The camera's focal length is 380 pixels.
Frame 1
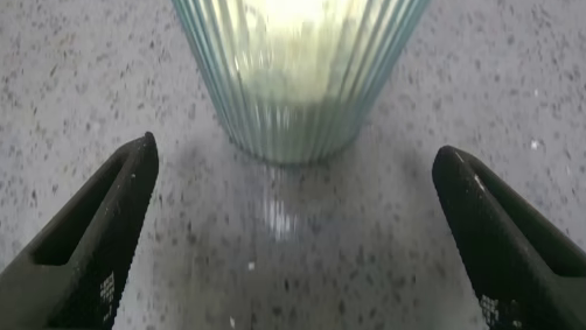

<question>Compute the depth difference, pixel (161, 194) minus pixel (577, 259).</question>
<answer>7.8 centimetres</answer>
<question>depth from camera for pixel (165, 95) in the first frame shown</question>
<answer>18.1 centimetres</answer>
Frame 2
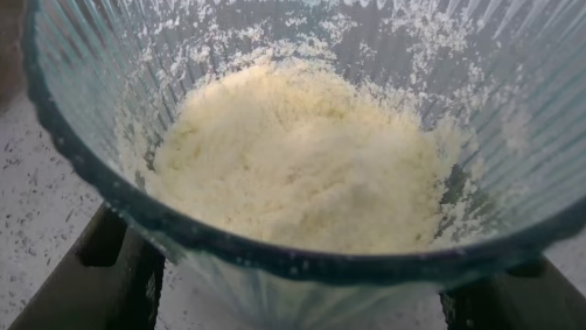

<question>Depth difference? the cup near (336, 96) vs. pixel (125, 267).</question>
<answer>6.2 centimetres</answer>
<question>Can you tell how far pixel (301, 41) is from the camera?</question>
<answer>13.6 centimetres</answer>
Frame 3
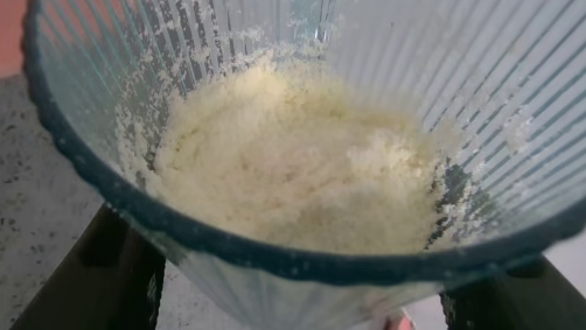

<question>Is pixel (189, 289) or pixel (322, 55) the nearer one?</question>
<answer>Pixel (322, 55)</answer>
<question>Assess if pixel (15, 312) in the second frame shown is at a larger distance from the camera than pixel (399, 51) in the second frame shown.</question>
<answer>Yep</answer>
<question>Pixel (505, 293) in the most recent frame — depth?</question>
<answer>7.9 centimetres</answer>
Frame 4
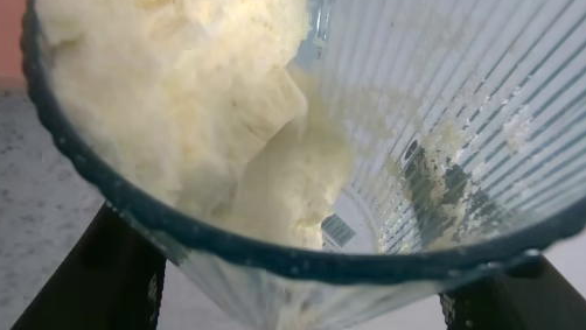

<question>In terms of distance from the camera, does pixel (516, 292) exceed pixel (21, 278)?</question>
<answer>Nope</answer>
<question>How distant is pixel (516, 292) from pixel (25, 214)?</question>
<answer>18.4 centimetres</answer>
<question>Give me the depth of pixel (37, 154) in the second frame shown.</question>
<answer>20.4 centimetres</answer>
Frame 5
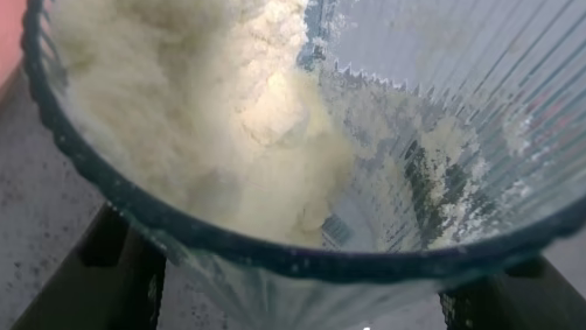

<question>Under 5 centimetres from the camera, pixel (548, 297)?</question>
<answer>Nope</answer>
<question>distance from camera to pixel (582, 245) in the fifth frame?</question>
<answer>54.7 centimetres</answer>
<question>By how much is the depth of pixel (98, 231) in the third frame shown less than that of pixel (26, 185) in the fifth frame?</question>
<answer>9.1 centimetres</answer>
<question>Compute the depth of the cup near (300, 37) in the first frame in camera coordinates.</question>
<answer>9.1 centimetres</answer>
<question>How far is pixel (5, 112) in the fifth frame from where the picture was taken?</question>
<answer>17.9 centimetres</answer>
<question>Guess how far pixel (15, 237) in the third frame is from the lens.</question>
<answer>15.7 centimetres</answer>
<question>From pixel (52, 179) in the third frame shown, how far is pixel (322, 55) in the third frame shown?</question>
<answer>13.6 centimetres</answer>
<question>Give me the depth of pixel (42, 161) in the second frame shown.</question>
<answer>20.3 centimetres</answer>
